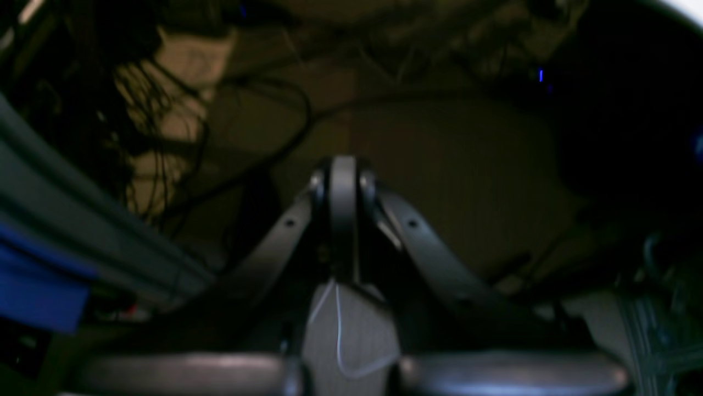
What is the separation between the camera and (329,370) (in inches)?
25.02

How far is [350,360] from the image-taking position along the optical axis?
0.65m

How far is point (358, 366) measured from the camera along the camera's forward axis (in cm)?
64.5

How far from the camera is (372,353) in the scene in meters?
0.66

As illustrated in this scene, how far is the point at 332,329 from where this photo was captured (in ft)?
2.19

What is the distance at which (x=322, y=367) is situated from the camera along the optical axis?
637mm
